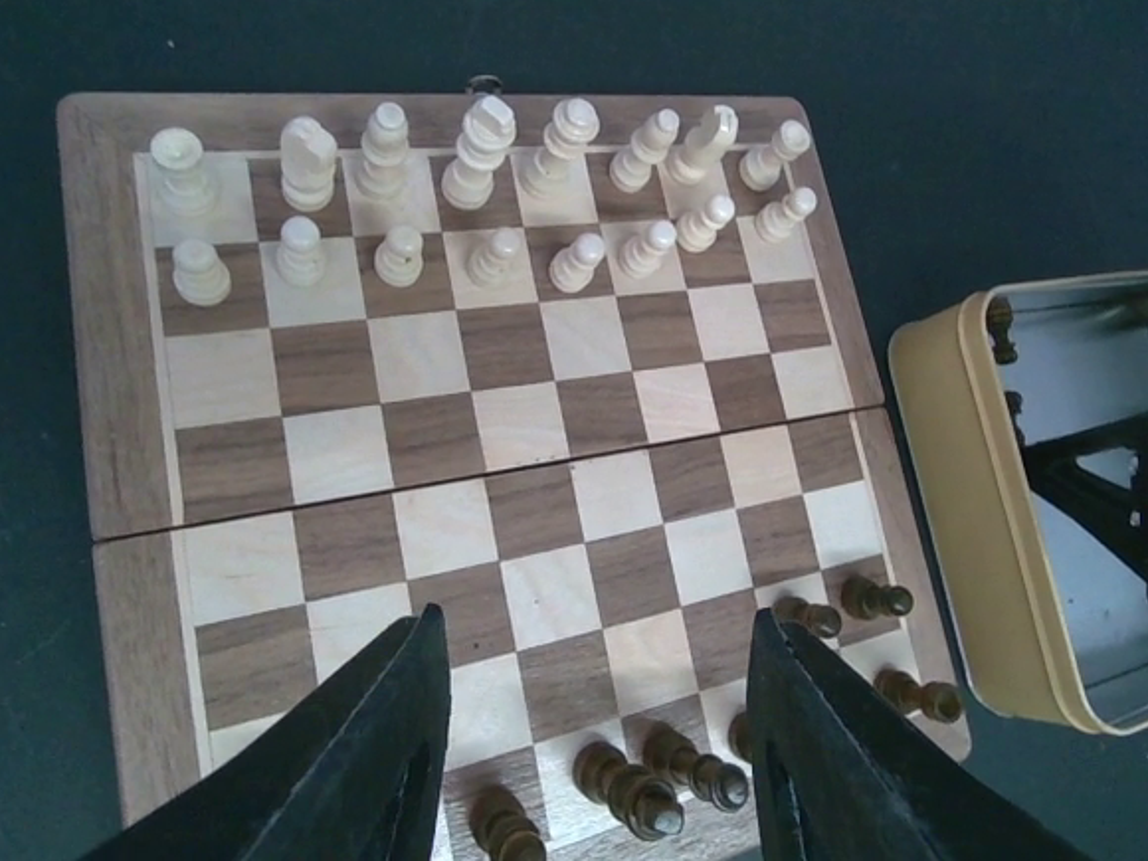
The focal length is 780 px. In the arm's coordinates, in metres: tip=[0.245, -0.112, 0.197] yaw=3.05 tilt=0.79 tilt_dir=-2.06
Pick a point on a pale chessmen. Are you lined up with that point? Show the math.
Pale chessmen: pixel (648, 147)
Going straight down, the gripper lands at: (411, 627)
Offset right in the image ~ 0.069 m
Offset up in the image ~ 0.168 m
Image right, in the arm's axes = (cos(yaw), sin(yaw)) = (cos(3.05), sin(3.05)) = (-0.996, 0.091)
Image up, in the arm's axes = (-sin(yaw), cos(yaw)) = (-0.091, -0.996)
Move = offset right * image right + offset up * image up = 0.069 * (-0.996, 0.091) + 0.168 * (-0.091, -0.996) = (-0.084, -0.161) m
Goal = tip + move = (0.245, -0.112) + (-0.084, -0.161) = (0.161, -0.273) m
Length of the move = sqrt((-0.084)**2 + (-0.161)**2) = 0.182 m
Lined up (within 0.02 m)? 0.182 >= 0.02, so no
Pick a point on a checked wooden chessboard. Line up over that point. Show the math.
Checked wooden chessboard: pixel (604, 470)
Going straight down, the gripper lands at: (411, 627)
Offset right in the image ~ 0.064 m
Offset up in the image ~ 0.054 m
Image right, in the arm's axes = (cos(yaw), sin(yaw)) = (cos(3.05), sin(3.05)) = (-0.996, 0.091)
Image up, in the arm's axes = (-sin(yaw), cos(yaw)) = (-0.091, -0.996)
Move = offset right * image right + offset up * image up = 0.064 * (-0.996, 0.091) + 0.054 * (-0.091, -0.996) = (-0.069, -0.048) m
Goal = tip + move = (0.245, -0.112) + (-0.069, -0.048) = (0.176, -0.160) m
Length of the move = sqrt((-0.069)**2 + (-0.048)**2) = 0.084 m
Lined up before moving (within 0.02 m)? 0.084 >= 0.02, so no
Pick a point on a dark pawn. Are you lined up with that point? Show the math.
Dark pawn: pixel (640, 800)
Going straight down, the gripper lands at: (411, 627)
Offset right in the image ~ 0.059 m
Offset up in the image ~ -0.045 m
Image right, in the arm's axes = (cos(yaw), sin(yaw)) = (cos(3.05), sin(3.05)) = (-0.996, 0.091)
Image up, in the arm's axes = (-sin(yaw), cos(yaw)) = (-0.091, -0.996)
Move = offset right * image right + offset up * image up = 0.059 * (-0.996, 0.091) + (-0.045) * (-0.091, -0.996) = (-0.055, 0.050) m
Goal = tip + move = (0.245, -0.112) + (-0.055, 0.050) = (0.190, -0.062) m
Length of the move = sqrt((-0.055)**2 + 0.050**2) = 0.074 m
Lined up (within 0.02 m)? 0.074 >= 0.02, so no
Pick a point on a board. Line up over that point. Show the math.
Board: pixel (600, 622)
Going straight down, the gripper lands at: (411, 627)
Offset right in the image ~ 0.064 m
Offset up in the image ~ 0.002 m
Image right, in the arm's axes = (cos(yaw), sin(yaw)) = (cos(3.05), sin(3.05)) = (-0.996, 0.091)
Image up, in the arm's axes = (-sin(yaw), cos(yaw)) = (-0.091, -0.996)
Move = offset right * image right + offset up * image up = 0.064 * (-0.996, 0.091) + 0.002 * (-0.091, -0.996) = (-0.064, 0.004) m
Goal = tip + move = (0.245, -0.112) + (-0.064, 0.004) = (0.181, -0.108) m
Length of the move = sqrt((-0.064)**2 + 0.004**2) = 0.064 m
Lined up before moving (within 0.02 m)? 0.064 >= 0.02, so no
